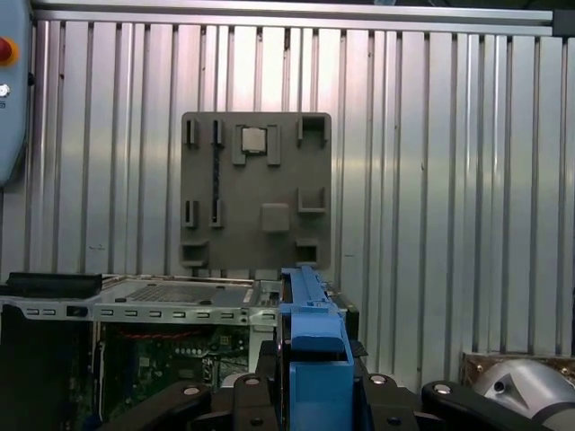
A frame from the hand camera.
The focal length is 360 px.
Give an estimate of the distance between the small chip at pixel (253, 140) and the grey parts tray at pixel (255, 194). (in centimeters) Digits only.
7.3
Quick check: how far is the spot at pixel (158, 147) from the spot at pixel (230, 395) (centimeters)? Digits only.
45.0
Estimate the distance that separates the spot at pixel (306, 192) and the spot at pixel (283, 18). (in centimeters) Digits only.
25.1
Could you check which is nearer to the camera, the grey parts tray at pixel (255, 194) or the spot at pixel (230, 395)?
spot at pixel (230, 395)
